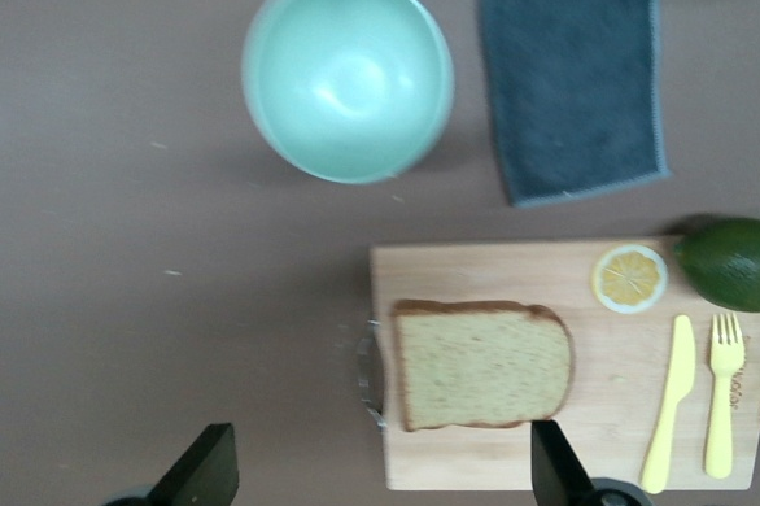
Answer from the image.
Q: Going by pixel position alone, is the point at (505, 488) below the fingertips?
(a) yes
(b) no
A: a
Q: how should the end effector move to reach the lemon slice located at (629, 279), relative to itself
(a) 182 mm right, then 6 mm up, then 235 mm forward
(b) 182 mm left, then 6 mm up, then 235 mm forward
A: a
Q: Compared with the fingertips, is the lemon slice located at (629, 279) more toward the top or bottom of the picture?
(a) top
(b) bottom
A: a
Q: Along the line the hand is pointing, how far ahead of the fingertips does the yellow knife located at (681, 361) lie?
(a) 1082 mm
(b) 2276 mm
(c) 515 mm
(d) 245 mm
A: d
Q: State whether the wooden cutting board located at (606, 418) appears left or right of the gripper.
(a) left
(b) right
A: b
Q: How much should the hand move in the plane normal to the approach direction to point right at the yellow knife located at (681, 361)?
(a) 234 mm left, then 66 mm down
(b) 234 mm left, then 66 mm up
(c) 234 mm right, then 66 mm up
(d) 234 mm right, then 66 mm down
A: d
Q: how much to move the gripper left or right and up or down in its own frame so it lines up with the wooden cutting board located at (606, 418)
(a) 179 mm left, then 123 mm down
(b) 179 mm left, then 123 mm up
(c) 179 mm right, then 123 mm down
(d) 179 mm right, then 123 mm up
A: c
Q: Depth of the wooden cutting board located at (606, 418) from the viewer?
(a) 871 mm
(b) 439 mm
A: b
